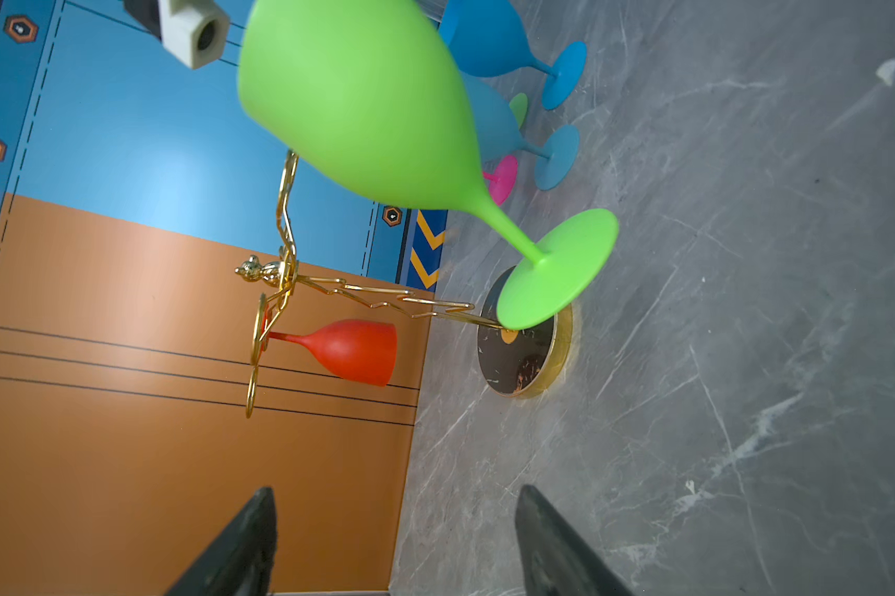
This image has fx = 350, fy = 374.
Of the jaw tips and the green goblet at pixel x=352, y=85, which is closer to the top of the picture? The green goblet at pixel x=352, y=85 is nearer the top of the picture than the jaw tips.
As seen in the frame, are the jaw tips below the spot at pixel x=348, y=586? No.
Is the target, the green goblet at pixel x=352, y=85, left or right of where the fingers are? Left, that's it.
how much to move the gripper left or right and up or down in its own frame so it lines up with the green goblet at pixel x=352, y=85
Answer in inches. Move 0.6 inches left and 3.9 inches up.
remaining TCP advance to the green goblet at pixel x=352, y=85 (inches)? Approx. 3.8 inches.
